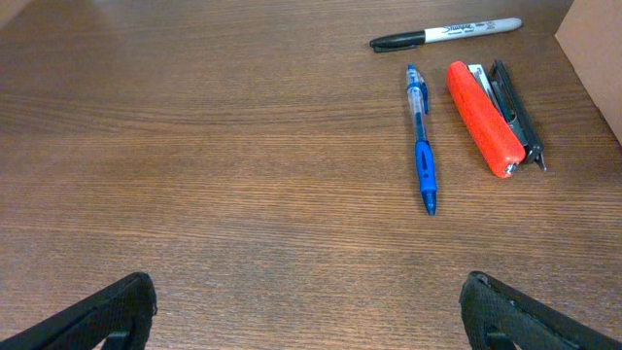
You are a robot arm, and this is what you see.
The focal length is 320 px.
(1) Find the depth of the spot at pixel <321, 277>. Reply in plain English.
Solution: The spot at pixel <321, 277> appears at a camera distance of 0.199 metres.
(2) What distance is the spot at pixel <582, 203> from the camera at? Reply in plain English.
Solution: Seen from the camera, the spot at pixel <582, 203> lies at a depth of 0.198 metres.
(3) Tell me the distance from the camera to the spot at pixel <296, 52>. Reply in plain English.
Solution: The distance between the lens and the spot at pixel <296, 52> is 0.325 metres.
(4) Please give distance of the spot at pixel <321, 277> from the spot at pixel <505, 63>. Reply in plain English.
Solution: The real-world distance between the spot at pixel <321, 277> and the spot at pixel <505, 63> is approximately 0.241 metres.
